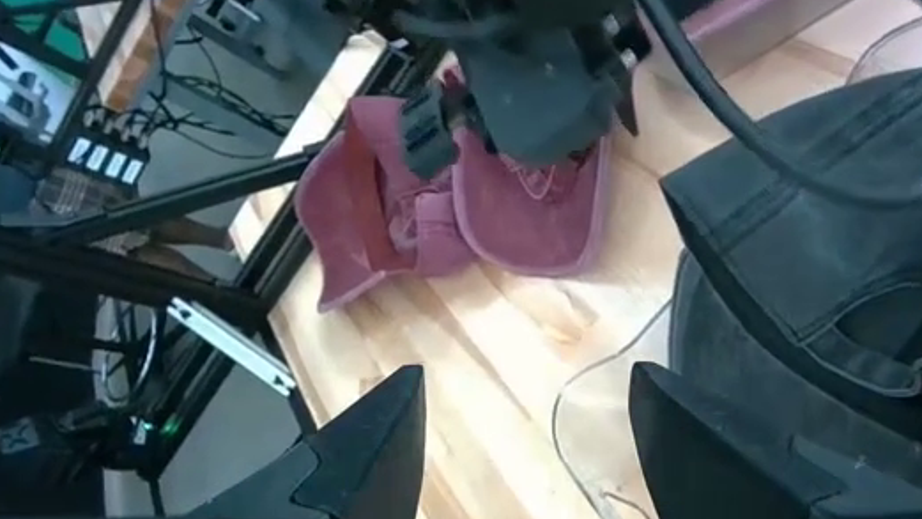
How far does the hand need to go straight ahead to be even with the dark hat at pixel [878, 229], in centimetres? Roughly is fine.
Roughly 13 cm.
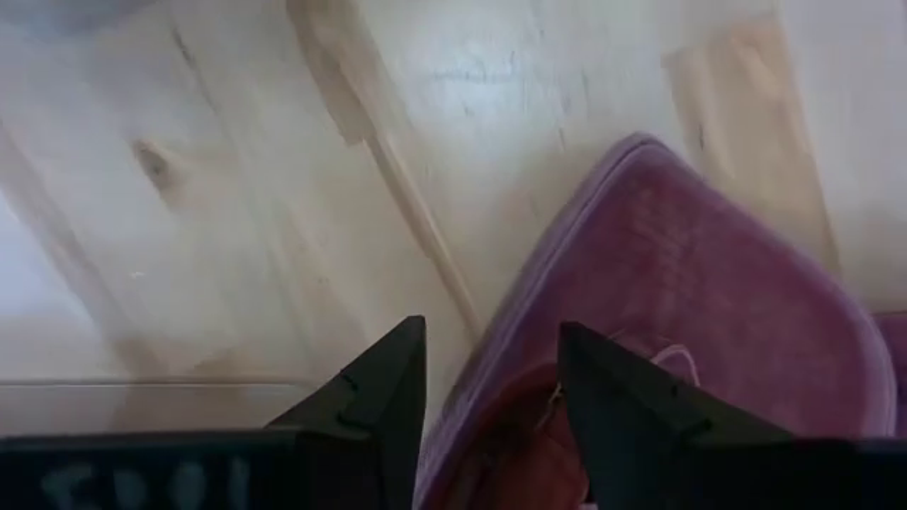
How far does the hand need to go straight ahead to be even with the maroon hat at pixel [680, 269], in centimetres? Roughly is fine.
Roughly 8 cm.
